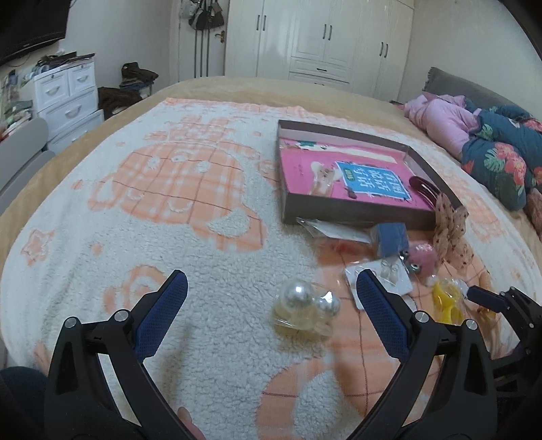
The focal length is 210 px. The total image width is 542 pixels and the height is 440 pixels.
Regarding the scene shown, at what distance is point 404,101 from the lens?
2093 millimetres

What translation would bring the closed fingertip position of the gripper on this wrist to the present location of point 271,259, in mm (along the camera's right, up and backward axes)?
(1, -3, -46)

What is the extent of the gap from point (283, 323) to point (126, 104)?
1692 mm

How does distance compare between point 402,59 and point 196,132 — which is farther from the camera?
point 402,59

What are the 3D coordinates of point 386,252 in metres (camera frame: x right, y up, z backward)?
(0.108, -0.035, -0.171)

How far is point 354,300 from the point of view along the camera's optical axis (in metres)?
0.151

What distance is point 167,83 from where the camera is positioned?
2.433m

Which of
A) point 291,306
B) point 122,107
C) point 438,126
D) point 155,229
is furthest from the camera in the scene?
point 122,107

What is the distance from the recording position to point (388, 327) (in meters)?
0.068

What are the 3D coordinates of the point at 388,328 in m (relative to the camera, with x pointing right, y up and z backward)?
(0.049, -0.047, -0.067)

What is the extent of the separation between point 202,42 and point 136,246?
130.95 inches

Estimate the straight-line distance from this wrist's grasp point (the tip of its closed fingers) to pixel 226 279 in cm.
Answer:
4.5

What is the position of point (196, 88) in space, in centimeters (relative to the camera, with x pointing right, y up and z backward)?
(-35.5, 61.0, -82.0)

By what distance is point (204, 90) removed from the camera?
2.504 feet

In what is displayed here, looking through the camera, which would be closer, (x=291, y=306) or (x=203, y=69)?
(x=291, y=306)

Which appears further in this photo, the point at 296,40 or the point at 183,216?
the point at 296,40

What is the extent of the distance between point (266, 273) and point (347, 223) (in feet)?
0.361

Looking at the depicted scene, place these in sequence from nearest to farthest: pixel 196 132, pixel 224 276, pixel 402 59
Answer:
pixel 224 276 < pixel 196 132 < pixel 402 59

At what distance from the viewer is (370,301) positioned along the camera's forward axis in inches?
3.56

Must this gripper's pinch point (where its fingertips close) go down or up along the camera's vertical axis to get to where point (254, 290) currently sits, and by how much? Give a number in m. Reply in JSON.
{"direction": "down", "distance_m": 0.023}

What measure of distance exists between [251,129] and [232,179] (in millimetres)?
189

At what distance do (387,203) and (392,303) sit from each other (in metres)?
0.230

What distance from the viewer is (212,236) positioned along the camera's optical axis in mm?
187

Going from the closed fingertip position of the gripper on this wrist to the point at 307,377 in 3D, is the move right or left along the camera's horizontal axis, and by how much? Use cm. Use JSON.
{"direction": "right", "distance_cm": 2.4}

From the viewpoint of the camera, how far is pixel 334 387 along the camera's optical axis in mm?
98

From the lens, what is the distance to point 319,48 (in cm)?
189.8

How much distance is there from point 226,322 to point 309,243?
0.108 m
